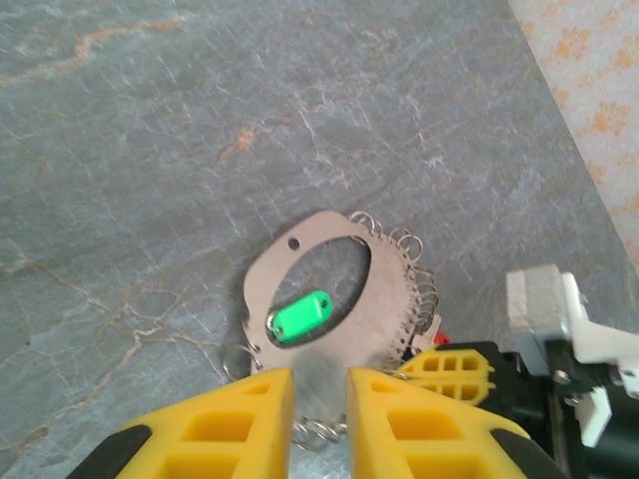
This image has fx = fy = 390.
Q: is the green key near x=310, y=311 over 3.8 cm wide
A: No
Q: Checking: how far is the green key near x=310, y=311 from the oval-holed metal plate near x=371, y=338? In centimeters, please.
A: 5.6
